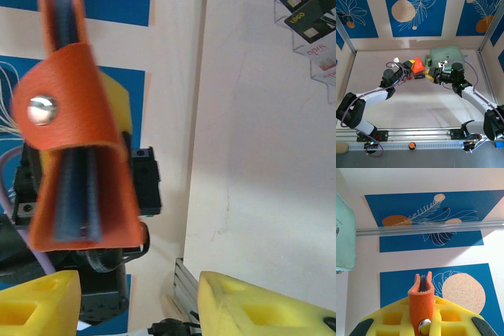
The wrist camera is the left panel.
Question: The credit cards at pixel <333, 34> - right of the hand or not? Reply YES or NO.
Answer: YES

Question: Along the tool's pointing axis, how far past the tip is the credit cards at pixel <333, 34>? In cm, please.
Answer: Approximately 21.1 centimetres

